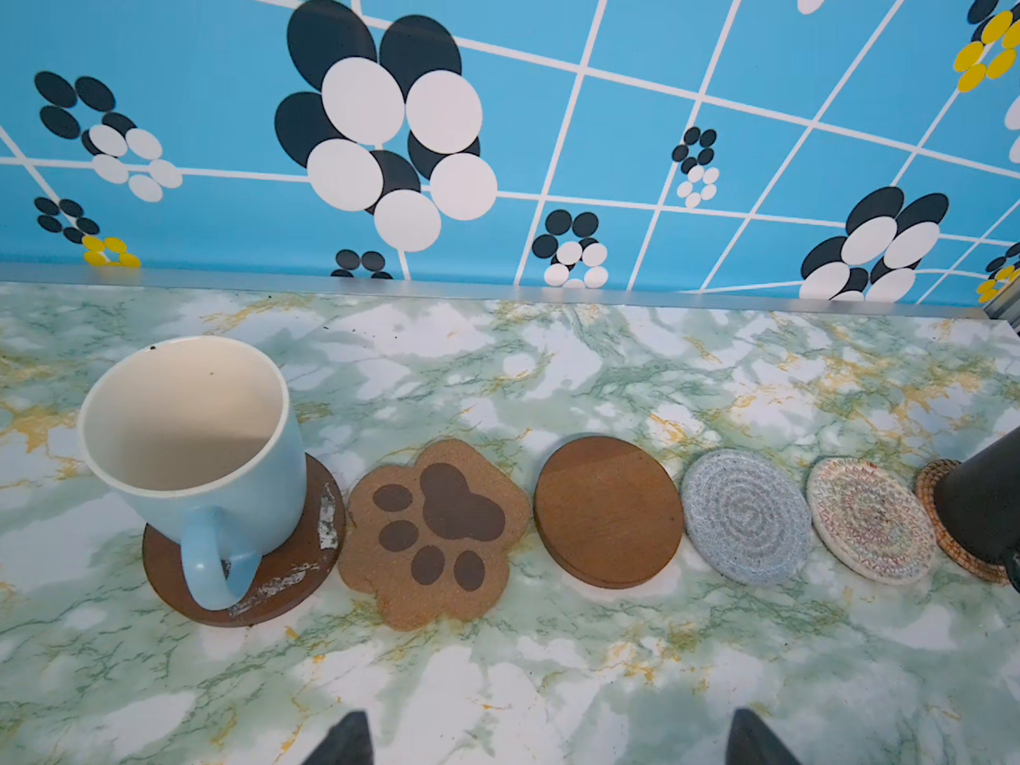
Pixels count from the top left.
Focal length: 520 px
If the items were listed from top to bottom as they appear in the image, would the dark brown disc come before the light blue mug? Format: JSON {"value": "no"}
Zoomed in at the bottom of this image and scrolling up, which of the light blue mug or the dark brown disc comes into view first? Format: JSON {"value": "the dark brown disc"}
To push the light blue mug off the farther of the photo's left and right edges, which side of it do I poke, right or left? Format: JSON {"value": "left"}
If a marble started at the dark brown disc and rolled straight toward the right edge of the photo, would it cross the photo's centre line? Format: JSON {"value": "yes"}
